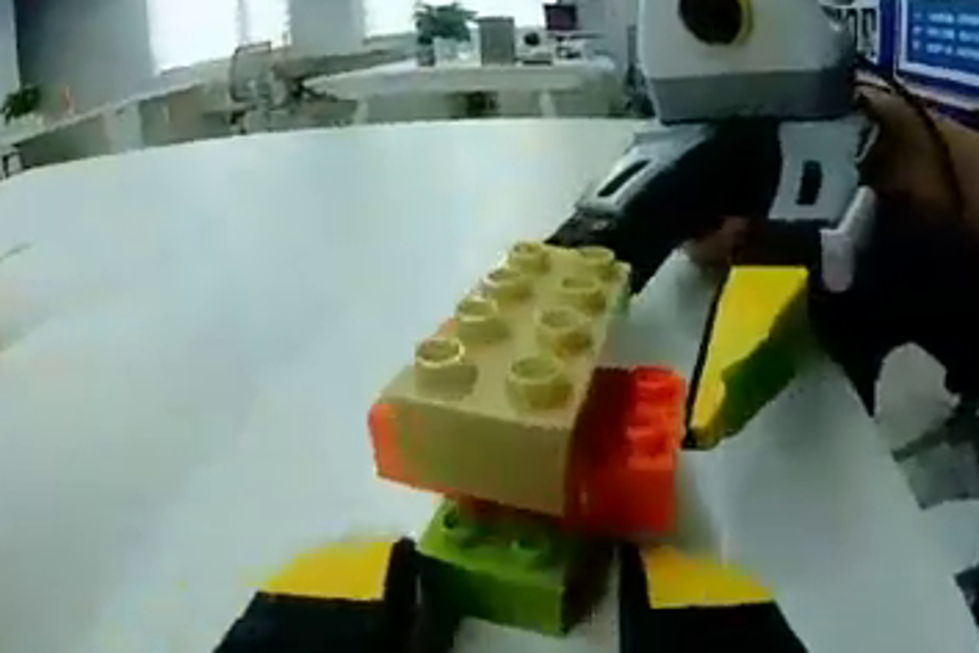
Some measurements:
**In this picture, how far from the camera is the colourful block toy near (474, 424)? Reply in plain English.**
8.5 centimeters from the camera.

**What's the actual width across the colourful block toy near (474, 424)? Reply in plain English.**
About 2.8 centimeters, judging by the image.

